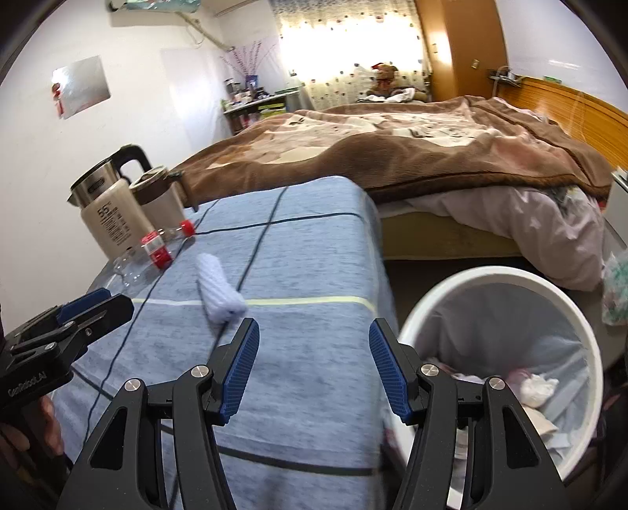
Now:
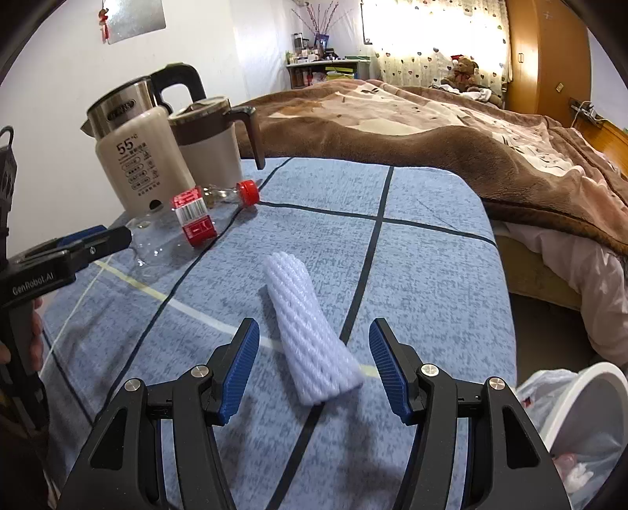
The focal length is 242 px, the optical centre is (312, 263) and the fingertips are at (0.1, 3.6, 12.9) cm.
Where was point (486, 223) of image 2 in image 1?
[353, 202]
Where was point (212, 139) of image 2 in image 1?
[160, 197]
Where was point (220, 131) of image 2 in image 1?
[164, 191]
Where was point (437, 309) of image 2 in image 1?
[296, 262]
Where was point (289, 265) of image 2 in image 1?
[209, 260]
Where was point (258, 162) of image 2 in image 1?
[194, 207]
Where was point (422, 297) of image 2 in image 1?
[287, 258]
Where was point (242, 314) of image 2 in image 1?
[187, 294]
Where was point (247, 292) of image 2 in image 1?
[189, 282]
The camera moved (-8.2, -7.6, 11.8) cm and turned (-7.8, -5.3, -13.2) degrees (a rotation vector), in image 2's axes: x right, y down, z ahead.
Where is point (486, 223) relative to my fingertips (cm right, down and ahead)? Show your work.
In image 1: (353, 202)
Lens distortion: too large to triangulate
Estimated depth ~ 22.8 cm
Right of the camera ~ 20.4 cm
Down from the camera ~ -4.8 cm
From the fingertips = (right, down, depth) - fingertips = (20.4, -4.8, 22.8) - (0.1, 3.6, 12.9) = (20.3, -8.4, 9.9) cm
Between the fingers? no
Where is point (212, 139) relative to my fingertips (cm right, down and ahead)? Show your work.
In image 1: (160, 197)
Lens distortion: too large to triangulate
Estimated depth ~ 25.3 cm
Right of the camera ~ -12.5 cm
Down from the camera ~ -15.5 cm
From the fingertips = (right, down, depth) - fingertips = (-12.5, -15.5, 25.3) - (0.1, 3.6, 12.9) = (-12.6, -19.1, 12.4) cm
Between the fingers? no
